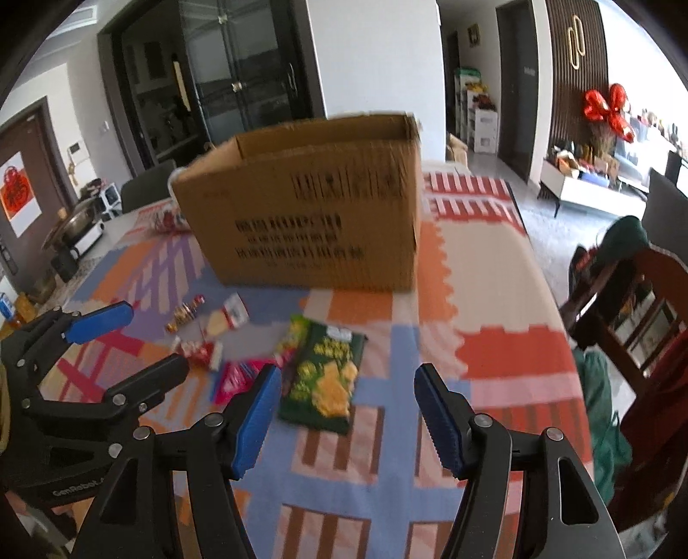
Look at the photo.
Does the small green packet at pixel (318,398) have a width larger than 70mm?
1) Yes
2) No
2
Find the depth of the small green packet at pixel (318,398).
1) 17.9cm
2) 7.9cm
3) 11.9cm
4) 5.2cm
1
